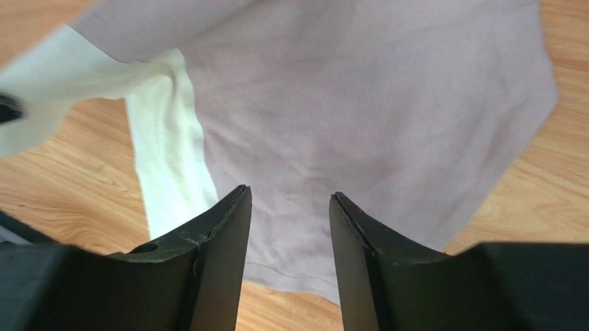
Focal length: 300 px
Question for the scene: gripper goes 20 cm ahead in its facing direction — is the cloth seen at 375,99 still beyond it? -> no
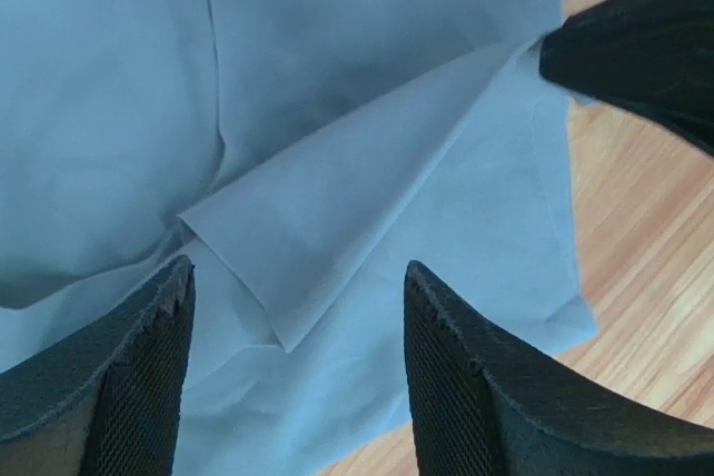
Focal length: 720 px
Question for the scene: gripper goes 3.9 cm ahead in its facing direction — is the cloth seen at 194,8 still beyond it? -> yes
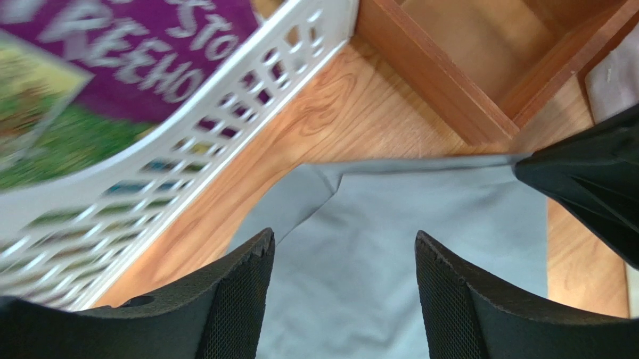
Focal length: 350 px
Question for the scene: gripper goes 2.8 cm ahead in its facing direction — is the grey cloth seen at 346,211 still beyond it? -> yes
